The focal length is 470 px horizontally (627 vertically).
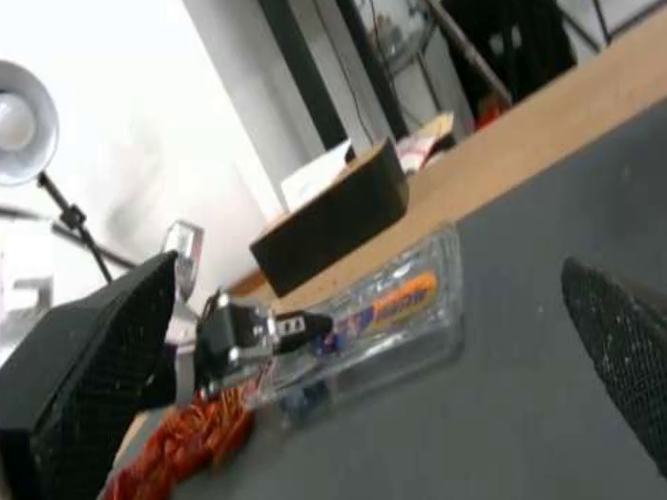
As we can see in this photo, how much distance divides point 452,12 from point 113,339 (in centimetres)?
270.7

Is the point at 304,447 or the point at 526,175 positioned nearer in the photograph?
the point at 304,447

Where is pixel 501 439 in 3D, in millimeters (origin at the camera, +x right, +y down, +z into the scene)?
(95, 81, 262)

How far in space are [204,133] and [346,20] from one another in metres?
0.633

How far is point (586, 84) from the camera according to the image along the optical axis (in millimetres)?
596

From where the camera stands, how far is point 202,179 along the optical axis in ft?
2.844

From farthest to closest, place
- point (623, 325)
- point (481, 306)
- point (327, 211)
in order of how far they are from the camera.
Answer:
point (327, 211)
point (481, 306)
point (623, 325)

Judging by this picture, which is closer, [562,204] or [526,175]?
[562,204]

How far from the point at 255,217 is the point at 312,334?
0.479 meters

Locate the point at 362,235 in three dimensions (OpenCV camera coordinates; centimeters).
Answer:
(4.1, -1.4, 66.4)

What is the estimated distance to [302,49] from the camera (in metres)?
0.884

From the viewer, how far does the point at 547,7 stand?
1.696 meters

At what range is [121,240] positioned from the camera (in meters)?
0.964

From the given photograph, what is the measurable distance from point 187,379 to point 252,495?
3.58 inches

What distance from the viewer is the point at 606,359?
10.2cm

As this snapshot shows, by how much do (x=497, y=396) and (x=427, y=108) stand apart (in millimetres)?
1536

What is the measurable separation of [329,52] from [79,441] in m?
1.096

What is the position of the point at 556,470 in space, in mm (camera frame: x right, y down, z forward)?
(110, 82, 228)

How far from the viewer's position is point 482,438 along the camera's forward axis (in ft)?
0.886

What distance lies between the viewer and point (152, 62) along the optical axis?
820 millimetres

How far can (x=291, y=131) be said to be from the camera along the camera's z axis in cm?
95.2

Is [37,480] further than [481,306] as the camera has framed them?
No

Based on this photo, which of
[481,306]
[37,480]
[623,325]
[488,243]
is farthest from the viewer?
[488,243]
